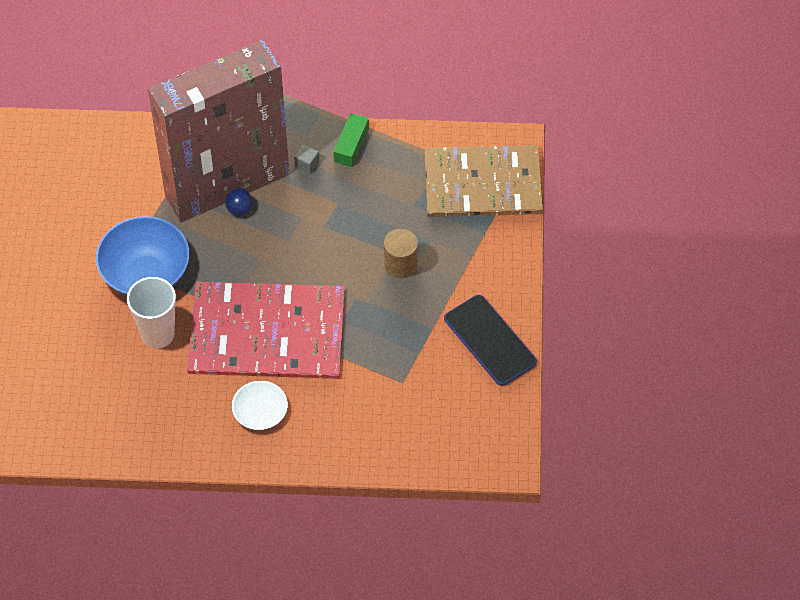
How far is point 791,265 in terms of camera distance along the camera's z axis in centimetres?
466.8

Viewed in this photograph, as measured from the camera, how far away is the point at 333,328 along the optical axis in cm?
355.4

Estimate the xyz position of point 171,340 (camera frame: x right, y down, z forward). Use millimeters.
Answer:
(-342, 61, 3553)

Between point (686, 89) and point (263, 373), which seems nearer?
point (263, 373)

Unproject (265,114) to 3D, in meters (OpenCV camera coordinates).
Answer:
(-0.201, -0.277, 3.545)

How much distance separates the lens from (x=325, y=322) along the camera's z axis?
355.9 cm

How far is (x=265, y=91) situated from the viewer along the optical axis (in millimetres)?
3498

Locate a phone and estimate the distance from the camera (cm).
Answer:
(490, 340), 354.5 cm

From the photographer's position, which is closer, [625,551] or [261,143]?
[261,143]

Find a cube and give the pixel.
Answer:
[306,159]

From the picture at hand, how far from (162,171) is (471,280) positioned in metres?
0.500

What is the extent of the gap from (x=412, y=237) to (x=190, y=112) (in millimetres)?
391

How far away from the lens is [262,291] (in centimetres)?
358.8

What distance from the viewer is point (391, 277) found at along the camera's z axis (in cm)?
361.2

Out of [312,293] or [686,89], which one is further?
[686,89]

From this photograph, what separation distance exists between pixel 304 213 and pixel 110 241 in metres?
0.303

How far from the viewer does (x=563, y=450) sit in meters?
4.458

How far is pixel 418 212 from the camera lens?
3673mm

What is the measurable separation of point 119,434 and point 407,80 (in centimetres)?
162.8
